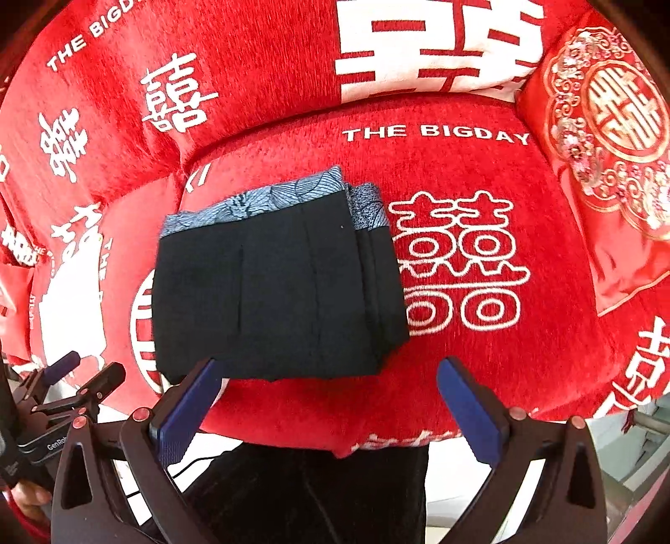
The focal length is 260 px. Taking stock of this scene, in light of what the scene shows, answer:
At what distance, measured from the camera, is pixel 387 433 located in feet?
0.91

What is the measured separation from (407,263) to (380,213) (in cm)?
7.2

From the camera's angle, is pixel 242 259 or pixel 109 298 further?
pixel 109 298

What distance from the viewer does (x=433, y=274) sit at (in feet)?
0.90

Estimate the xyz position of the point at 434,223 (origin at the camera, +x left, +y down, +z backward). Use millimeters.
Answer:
(-128, -75, -288)

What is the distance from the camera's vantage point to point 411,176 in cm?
30.8

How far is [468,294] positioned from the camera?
0.26 metres

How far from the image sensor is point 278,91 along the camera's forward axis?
29.7 centimetres

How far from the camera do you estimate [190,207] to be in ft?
1.36

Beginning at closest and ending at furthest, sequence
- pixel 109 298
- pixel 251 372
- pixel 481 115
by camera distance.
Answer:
pixel 251 372
pixel 481 115
pixel 109 298

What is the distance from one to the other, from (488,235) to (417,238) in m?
0.10

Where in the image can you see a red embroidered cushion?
(606, 138)

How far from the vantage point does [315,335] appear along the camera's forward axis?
21.9 centimetres

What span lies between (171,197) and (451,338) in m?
0.56

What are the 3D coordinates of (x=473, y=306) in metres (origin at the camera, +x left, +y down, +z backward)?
(-0.166, 0.025, -0.259)

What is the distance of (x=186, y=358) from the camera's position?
25.0 cm

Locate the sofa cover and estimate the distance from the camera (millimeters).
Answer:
(460,250), 273 millimeters

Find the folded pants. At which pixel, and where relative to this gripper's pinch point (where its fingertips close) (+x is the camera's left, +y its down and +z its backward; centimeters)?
(272, 293), offset (5.4, -2.9, -10.7)

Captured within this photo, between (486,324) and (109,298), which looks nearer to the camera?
(486,324)

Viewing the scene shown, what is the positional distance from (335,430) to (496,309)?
0.25 meters
